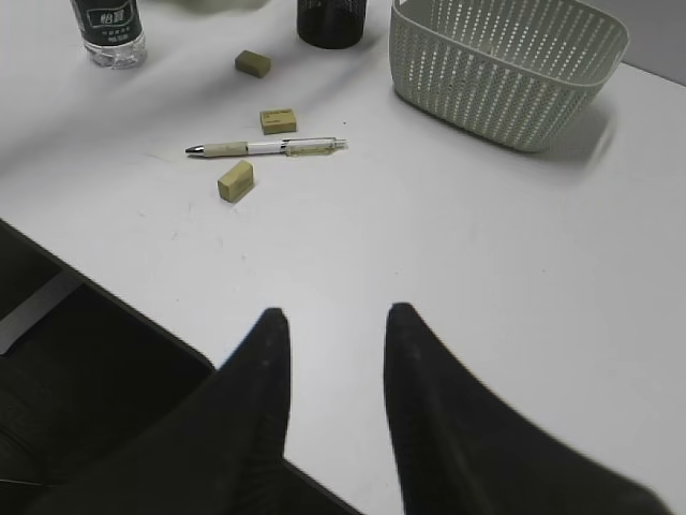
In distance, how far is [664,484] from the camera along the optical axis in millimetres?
328

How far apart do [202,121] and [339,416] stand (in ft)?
1.014

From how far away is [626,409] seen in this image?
14.01 inches

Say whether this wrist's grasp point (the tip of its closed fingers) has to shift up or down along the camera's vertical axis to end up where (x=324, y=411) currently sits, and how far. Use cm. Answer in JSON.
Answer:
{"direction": "down", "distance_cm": 8.7}

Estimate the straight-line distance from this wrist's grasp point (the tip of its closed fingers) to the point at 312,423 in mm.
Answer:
235

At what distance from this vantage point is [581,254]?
0.435 meters

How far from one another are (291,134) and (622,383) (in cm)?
34.3

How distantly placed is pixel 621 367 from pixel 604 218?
0.143m

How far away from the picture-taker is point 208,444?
69 millimetres

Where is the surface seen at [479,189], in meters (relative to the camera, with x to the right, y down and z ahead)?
(0.121, -0.043, 0.475)

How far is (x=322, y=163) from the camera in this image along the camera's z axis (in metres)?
0.480

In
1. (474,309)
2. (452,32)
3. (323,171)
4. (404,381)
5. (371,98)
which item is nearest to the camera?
(404,381)

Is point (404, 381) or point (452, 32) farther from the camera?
point (452, 32)

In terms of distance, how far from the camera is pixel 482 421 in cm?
7.5

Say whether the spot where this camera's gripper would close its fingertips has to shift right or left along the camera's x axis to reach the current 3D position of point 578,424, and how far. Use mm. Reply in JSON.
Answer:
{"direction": "right", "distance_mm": 153}

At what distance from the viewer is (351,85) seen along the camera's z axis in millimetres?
556

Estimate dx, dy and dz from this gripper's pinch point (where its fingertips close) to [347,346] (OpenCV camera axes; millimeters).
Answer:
(2, 51, 249)

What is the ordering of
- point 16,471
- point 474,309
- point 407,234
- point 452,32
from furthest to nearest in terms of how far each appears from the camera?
point 16,471, point 452,32, point 407,234, point 474,309

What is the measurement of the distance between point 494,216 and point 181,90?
1.077 ft

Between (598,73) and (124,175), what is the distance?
44.2cm

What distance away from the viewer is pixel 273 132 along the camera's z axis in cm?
49.9

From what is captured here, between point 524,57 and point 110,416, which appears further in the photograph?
point 110,416

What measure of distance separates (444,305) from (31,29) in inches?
20.76

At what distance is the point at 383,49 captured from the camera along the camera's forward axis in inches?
23.58

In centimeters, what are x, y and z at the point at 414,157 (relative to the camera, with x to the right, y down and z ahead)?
(6.4, -7.6, 49.5)

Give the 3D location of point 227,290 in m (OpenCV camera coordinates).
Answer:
(-0.088, 0.039, 0.391)

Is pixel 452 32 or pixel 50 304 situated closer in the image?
pixel 452 32
